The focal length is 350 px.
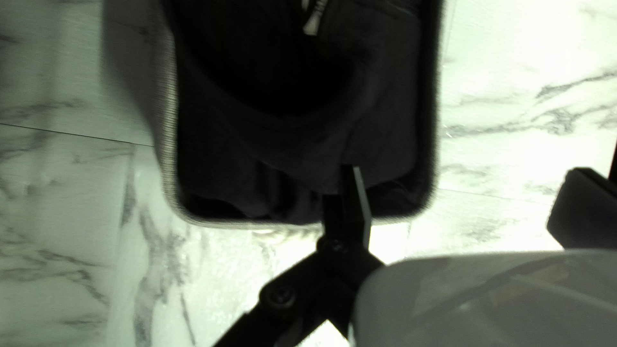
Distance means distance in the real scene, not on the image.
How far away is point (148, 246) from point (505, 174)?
1.404ft

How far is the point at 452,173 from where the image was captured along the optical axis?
421mm

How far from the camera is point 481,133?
0.426 metres

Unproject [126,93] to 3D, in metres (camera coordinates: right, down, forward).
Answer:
(-0.161, -0.078, 0.304)

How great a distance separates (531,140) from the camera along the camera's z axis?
0.451 metres

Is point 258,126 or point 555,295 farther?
point 258,126

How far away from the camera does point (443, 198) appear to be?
42.3cm

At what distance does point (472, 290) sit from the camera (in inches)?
2.73

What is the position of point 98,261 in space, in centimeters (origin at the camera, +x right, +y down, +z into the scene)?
(-19.4, 7.2, 31.7)

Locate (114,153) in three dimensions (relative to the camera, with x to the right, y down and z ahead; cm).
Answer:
(-17.4, -2.5, 30.9)

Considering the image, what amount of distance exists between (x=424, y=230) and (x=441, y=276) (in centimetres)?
36.8

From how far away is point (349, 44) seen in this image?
21.6 cm

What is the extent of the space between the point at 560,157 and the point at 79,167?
1.856 feet

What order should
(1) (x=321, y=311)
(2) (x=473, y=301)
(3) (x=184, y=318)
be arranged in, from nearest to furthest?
(2) (x=473, y=301) < (1) (x=321, y=311) < (3) (x=184, y=318)

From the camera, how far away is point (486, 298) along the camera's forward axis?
2.66 inches

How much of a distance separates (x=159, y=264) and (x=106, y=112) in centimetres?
14.7

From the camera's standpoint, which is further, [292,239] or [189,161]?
[292,239]

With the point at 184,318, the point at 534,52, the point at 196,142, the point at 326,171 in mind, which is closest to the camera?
the point at 326,171

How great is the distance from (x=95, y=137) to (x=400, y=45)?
265 millimetres

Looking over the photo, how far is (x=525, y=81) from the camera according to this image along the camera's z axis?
435mm

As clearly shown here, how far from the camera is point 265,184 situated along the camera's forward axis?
208 mm

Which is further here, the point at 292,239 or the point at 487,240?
the point at 487,240

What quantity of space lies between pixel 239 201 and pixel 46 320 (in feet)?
0.793
